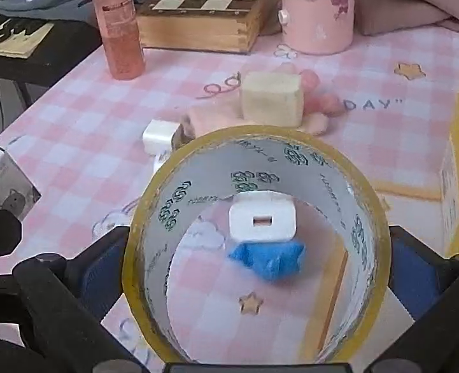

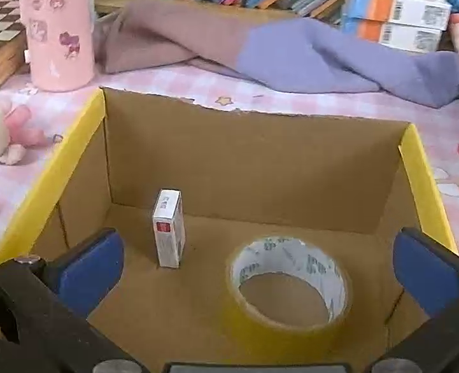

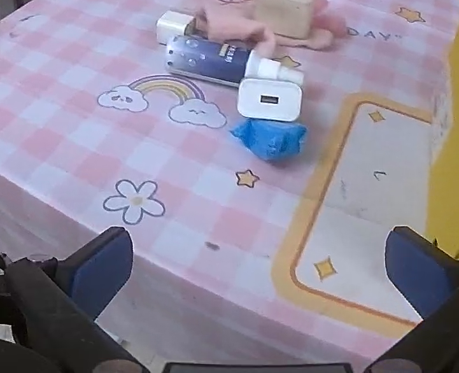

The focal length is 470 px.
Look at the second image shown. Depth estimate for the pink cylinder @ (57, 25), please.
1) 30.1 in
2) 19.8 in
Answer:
2) 19.8 in
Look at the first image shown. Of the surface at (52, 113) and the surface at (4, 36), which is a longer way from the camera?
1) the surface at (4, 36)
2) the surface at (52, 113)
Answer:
1) the surface at (4, 36)
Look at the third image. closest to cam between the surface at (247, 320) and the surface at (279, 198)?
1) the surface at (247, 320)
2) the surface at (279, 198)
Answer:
1) the surface at (247, 320)
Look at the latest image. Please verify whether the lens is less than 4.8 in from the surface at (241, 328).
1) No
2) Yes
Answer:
1) No
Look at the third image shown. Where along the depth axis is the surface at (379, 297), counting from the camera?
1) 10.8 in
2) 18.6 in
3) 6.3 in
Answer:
1) 10.8 in
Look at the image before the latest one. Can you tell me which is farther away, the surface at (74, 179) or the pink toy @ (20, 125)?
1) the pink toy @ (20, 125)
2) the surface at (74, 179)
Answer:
1) the pink toy @ (20, 125)
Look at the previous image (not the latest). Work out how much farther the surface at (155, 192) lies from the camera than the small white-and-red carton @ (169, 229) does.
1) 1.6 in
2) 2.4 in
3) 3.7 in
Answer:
2) 2.4 in
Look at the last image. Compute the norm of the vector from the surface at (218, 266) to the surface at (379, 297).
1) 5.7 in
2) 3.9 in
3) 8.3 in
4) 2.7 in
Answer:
2) 3.9 in
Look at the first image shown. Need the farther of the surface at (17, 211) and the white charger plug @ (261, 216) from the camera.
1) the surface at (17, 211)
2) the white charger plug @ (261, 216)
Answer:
2) the white charger plug @ (261, 216)
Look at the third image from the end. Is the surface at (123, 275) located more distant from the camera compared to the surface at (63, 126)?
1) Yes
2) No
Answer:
2) No
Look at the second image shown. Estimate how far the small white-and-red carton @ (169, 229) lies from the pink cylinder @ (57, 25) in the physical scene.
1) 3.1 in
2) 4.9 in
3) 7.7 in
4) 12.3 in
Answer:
4) 12.3 in
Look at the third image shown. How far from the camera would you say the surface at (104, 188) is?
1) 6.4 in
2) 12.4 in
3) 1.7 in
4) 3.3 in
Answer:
2) 12.4 in
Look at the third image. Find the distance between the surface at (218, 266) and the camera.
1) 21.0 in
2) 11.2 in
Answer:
2) 11.2 in
